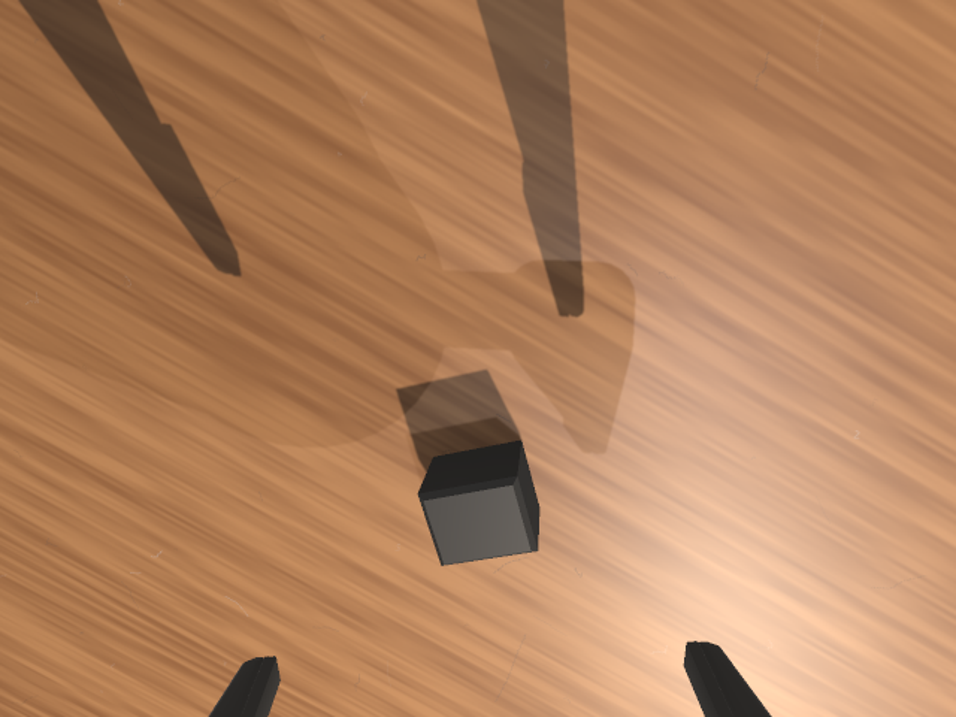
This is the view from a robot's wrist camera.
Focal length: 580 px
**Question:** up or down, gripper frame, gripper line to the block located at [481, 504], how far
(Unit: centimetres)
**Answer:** up: 0.7 cm

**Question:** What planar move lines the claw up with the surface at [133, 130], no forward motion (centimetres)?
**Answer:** left: 8.7 cm and up: 9.3 cm

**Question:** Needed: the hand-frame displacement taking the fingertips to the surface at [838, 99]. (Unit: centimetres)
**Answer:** right: 7.9 cm, up: 9.9 cm and forward: 5.6 cm

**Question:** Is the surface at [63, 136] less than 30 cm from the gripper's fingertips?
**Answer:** yes

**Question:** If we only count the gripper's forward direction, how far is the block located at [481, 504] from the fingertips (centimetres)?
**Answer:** ~4.0 cm

